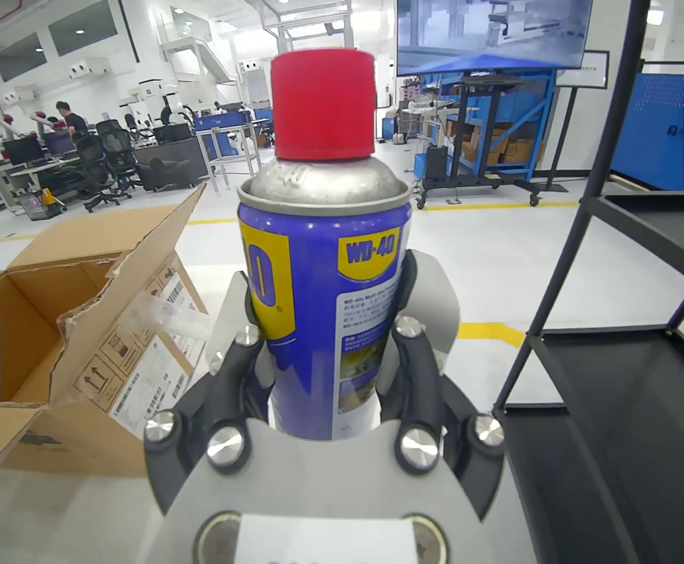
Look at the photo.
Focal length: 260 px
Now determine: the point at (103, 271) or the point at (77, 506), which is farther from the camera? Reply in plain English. The point at (103, 271) lies farther out.
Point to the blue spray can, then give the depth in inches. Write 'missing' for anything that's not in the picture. (320, 277), 3.1 inches
